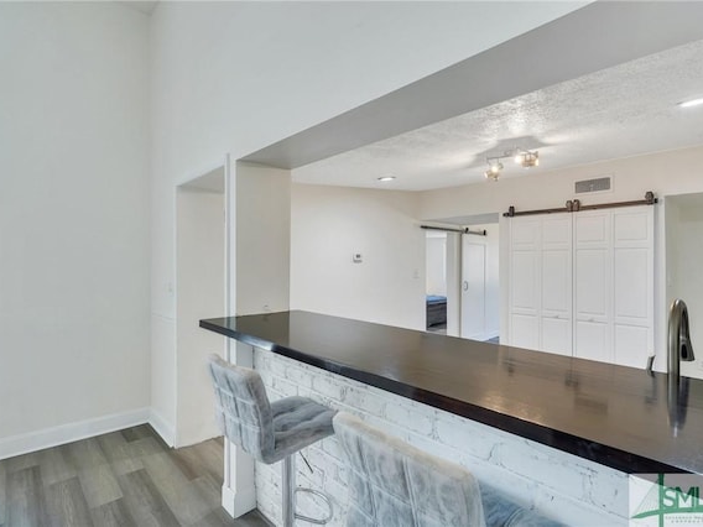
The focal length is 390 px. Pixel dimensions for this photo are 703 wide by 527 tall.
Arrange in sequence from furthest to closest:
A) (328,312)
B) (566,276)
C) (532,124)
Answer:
(328,312) → (566,276) → (532,124)

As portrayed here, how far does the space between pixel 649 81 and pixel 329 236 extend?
12.1 ft

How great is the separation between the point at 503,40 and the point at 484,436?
1.09m

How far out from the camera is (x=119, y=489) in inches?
99.5

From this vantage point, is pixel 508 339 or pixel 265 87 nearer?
pixel 265 87

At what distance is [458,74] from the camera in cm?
114

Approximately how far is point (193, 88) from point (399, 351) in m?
2.51

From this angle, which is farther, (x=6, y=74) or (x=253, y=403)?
(x=6, y=74)

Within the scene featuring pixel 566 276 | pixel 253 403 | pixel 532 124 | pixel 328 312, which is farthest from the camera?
pixel 328 312

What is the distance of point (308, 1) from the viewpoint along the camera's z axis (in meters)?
1.69

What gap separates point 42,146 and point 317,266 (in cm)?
295

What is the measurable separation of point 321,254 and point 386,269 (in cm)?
115

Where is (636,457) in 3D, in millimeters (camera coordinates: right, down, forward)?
(468, 317, 627)

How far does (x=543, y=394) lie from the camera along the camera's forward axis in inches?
36.5

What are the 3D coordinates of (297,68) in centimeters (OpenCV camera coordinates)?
(-24, -87, 175)

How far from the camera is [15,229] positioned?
303cm

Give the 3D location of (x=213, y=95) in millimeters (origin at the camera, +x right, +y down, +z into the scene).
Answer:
(-897, -1092, 2559)

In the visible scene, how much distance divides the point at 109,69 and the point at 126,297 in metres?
2.00

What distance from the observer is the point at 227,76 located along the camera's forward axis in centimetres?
237

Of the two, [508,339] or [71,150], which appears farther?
[508,339]

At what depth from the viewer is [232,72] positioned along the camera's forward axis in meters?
2.32

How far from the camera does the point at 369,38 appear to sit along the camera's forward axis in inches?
54.1

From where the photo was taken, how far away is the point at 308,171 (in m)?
4.36
